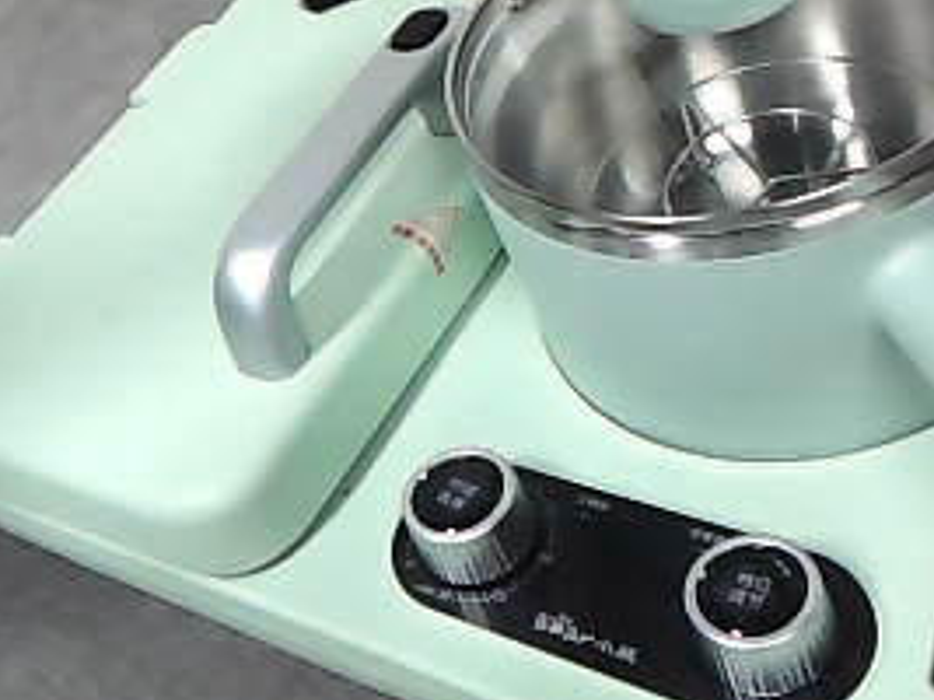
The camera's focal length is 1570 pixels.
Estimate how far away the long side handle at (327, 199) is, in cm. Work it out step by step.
Real span ~ 13.1 cm
Endpoints: (230, 354), (448, 11)
Span in pixels = sqrt((448 - 230)**2 + (354 - 11)**2) = 406 px
Depth = focal length * real span / span in pixels = 1570 * 13.1 / 406 = 50.7 cm
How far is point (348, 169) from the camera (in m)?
0.47
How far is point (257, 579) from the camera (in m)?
0.46
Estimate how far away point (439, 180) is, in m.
0.50
